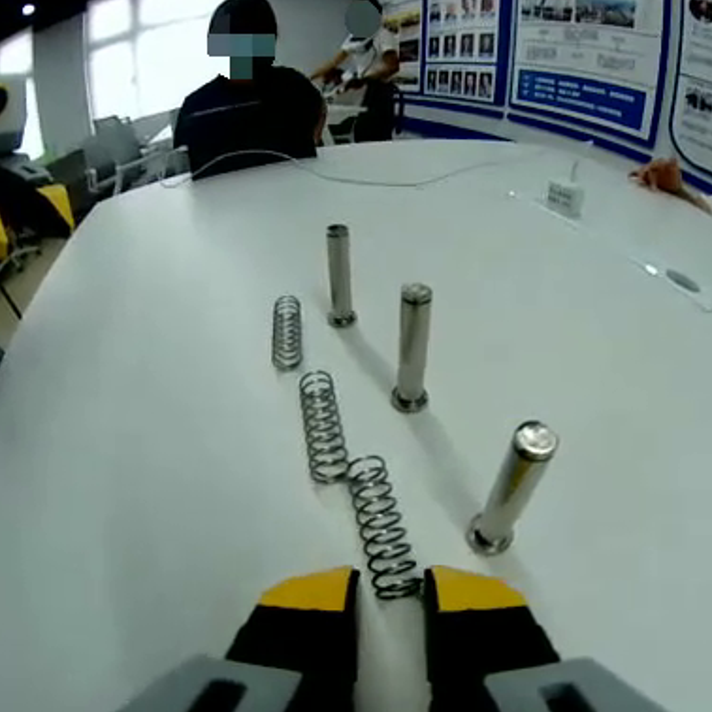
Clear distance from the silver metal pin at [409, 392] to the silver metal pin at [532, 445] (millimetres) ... 62mm
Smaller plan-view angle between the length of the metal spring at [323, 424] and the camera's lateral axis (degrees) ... 80 degrees
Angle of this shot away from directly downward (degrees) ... 51 degrees
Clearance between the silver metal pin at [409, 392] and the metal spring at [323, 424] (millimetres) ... 24mm
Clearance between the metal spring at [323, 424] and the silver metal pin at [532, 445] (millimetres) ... 52mm
